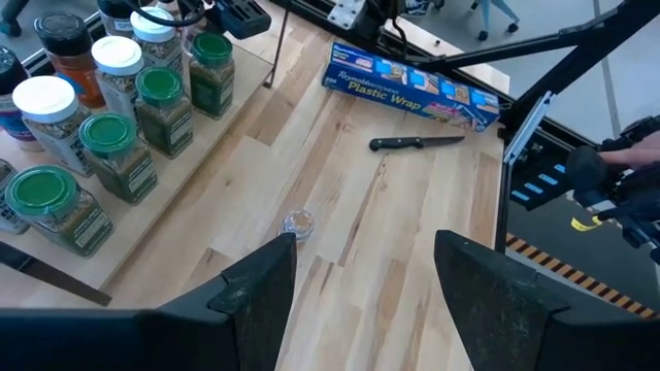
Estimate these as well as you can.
If the green-capped jar located at (118, 154) slid straight toward the gripper, which way would it move across this image, left or right?
Right.
Moving sideways at a steady speed, the green-capped jar located at (118, 154) would exit the picture slowest by heading which way, left or right?
Right.
